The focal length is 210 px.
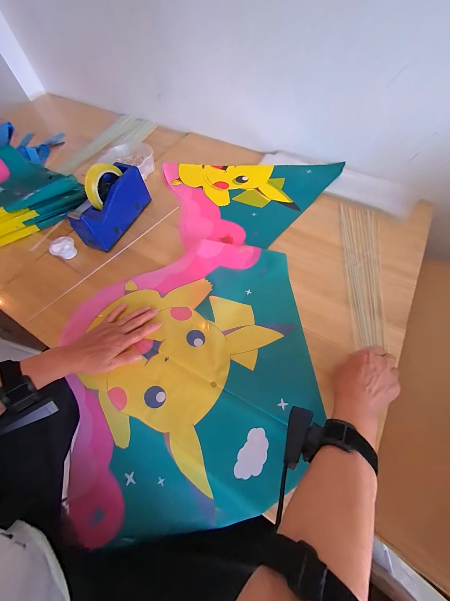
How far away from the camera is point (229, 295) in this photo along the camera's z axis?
0.44 m

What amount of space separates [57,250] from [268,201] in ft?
1.76

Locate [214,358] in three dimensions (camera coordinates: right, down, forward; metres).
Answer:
(-0.019, 0.106, 0.389)

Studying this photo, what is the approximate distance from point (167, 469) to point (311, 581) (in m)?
0.26

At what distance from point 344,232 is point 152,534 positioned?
689mm

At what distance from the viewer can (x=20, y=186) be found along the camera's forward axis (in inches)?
26.33

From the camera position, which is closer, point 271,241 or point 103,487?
point 103,487

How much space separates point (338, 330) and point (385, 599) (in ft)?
1.73

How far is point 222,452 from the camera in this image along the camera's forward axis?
322 mm

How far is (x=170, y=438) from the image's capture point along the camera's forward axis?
1.105 feet

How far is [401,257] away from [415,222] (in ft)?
0.40

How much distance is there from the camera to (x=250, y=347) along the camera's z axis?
0.40 m

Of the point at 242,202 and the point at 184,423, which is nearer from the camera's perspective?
the point at 184,423

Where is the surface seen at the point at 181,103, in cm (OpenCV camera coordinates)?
(-20.3, -91.2, 98.8)

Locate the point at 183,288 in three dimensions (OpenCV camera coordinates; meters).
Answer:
(-0.089, -0.026, 0.457)

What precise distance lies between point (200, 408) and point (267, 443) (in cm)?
11.5

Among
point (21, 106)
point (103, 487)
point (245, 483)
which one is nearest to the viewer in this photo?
point (245, 483)

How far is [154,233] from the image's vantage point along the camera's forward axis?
21.44 inches

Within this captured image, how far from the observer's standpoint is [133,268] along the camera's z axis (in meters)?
0.50

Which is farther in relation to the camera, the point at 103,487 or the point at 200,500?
the point at 103,487

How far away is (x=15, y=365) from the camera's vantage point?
322 mm

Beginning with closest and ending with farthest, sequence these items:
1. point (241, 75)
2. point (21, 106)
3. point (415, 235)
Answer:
point (415, 235) < point (241, 75) < point (21, 106)

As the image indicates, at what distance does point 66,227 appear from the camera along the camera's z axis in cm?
56.2
